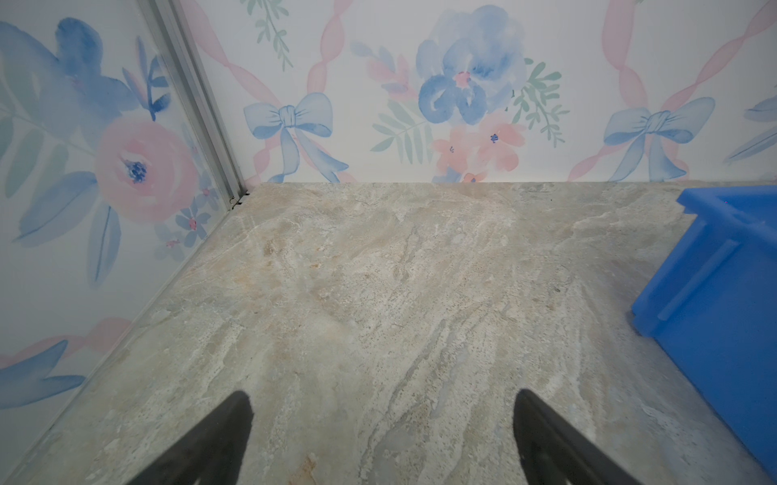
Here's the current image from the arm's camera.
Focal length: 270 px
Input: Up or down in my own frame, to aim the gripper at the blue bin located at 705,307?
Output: Down.
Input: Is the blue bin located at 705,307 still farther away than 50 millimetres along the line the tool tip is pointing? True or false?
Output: True.
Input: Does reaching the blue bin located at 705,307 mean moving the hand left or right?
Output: Right.
